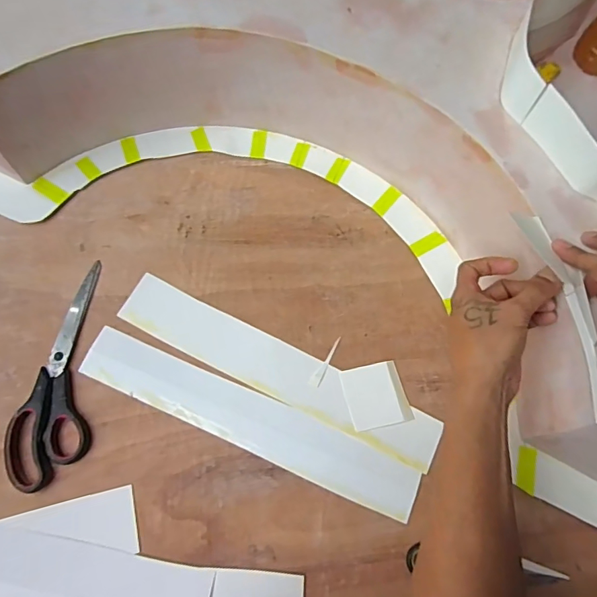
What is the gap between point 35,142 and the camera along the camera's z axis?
508mm

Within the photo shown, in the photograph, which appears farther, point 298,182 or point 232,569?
point 298,182

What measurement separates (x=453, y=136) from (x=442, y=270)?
5.90 inches

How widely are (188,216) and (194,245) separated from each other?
37mm

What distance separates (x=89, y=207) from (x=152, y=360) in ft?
0.681

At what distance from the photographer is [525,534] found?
0.437 m

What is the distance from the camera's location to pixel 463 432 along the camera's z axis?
34.0 cm

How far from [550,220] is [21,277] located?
1.797 ft

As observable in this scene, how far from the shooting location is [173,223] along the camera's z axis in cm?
54.1

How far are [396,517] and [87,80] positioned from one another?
54.8 centimetres

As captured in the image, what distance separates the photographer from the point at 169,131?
1.922ft

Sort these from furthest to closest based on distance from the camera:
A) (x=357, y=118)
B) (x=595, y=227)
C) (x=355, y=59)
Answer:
1. (x=357, y=118)
2. (x=355, y=59)
3. (x=595, y=227)

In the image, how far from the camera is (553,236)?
0.403m

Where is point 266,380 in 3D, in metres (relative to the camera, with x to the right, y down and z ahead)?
(-0.034, 0.086, 0.479)

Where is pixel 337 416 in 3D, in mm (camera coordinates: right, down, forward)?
(40, 122, 469)

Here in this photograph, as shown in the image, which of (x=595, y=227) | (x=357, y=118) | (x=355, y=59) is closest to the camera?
(x=595, y=227)

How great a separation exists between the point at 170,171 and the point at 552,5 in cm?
45.7

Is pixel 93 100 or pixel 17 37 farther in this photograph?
pixel 93 100

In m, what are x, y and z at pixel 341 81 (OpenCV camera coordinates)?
(0.046, -0.233, 0.488)

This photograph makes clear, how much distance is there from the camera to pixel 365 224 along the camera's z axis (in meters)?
0.553

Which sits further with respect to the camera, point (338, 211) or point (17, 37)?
point (338, 211)

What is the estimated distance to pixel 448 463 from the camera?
337mm

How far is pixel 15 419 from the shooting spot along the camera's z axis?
1.460ft
